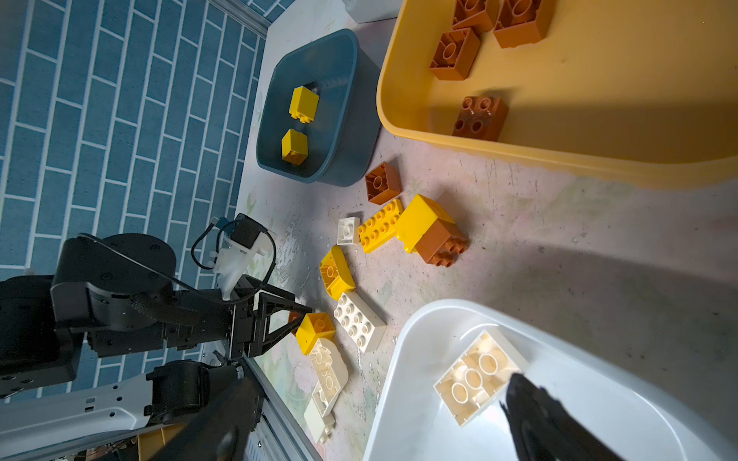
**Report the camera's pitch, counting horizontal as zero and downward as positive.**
43°

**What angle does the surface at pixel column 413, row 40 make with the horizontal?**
82°

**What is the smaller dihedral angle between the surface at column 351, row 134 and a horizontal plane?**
81°

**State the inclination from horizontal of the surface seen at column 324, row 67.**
82°

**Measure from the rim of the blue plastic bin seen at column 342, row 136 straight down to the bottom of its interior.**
64 mm

